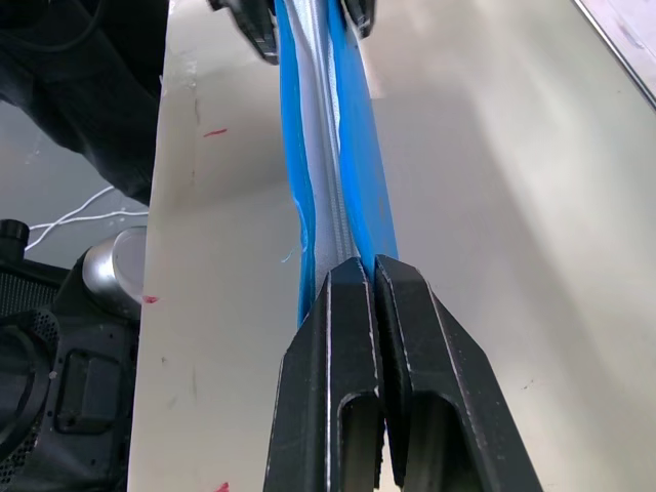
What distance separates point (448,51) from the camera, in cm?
22.5 cm
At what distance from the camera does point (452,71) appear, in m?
0.217 m
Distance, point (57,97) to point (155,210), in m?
0.495 m
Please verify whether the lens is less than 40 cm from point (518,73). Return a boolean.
True
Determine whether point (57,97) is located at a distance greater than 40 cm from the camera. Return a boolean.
True
